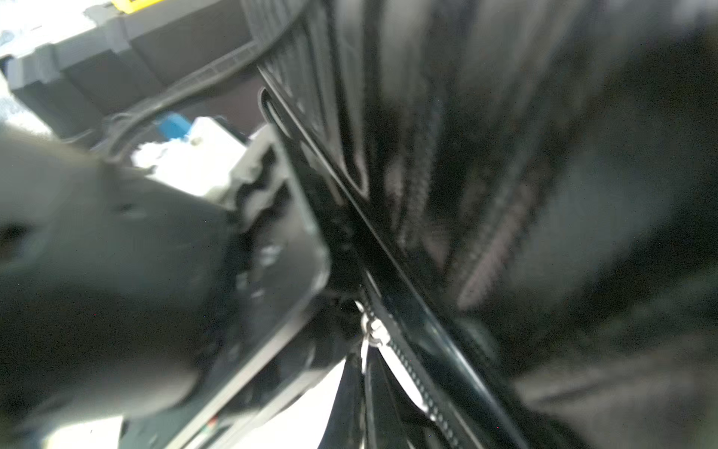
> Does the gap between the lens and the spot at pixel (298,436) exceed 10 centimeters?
Yes
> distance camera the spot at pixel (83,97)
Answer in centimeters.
27.7 centimeters from the camera.
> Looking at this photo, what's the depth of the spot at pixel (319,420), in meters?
Estimated at 0.065 meters.
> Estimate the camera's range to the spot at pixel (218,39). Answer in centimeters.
About 33.7 centimeters.
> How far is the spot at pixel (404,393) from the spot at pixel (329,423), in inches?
Roughly 1.0 inches.
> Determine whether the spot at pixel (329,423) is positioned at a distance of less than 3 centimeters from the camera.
No
